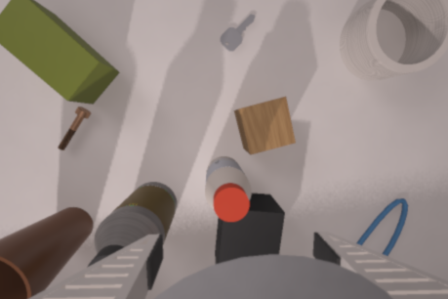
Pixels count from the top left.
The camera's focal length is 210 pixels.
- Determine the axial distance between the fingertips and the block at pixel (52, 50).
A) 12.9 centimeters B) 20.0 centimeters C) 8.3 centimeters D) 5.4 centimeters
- A
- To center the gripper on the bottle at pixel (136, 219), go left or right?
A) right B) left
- B
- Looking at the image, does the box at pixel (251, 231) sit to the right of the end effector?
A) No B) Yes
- B
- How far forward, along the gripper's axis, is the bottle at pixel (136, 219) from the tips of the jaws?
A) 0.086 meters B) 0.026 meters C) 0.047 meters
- A
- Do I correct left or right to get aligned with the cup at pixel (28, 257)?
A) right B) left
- B
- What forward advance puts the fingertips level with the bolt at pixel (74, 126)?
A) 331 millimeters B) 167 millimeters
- B
